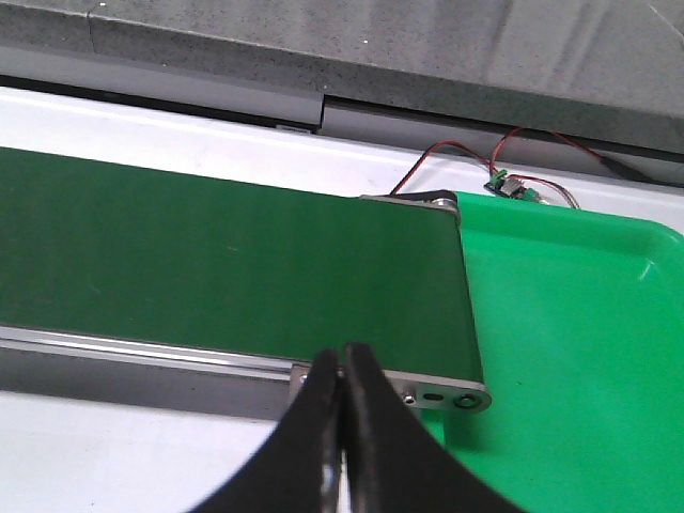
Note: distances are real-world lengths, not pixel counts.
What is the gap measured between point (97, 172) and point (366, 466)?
0.359 metres

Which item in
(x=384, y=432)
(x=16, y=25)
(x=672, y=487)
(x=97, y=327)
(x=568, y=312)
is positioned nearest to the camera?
(x=384, y=432)

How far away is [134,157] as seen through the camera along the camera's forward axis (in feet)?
1.630

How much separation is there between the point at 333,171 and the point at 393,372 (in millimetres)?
273

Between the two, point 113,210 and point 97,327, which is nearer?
point 97,327

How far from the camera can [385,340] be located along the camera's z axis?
1.015 feet

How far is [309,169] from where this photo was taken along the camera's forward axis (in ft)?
1.710

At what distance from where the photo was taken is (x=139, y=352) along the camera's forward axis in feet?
0.941

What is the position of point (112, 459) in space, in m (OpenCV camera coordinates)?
(-0.130, 0.124, 0.306)

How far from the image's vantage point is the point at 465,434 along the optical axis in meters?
0.344

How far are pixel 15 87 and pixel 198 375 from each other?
428 mm

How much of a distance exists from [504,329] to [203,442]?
235 mm

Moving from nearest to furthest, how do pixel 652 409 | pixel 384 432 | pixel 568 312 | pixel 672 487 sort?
pixel 384 432 < pixel 672 487 < pixel 652 409 < pixel 568 312

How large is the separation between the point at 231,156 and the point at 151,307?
0.248 metres

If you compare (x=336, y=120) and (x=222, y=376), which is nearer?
(x=222, y=376)

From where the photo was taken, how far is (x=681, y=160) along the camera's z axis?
0.570 m

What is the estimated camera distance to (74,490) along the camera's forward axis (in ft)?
0.956

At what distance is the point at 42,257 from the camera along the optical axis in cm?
31.6

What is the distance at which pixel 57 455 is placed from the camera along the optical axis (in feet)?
0.994

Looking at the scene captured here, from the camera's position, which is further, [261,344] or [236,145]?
[236,145]

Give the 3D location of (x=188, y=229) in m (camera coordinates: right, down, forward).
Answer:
(-0.099, -0.010, 0.350)

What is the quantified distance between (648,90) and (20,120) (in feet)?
2.068

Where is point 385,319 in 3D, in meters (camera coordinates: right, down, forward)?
(0.028, 0.046, 0.320)
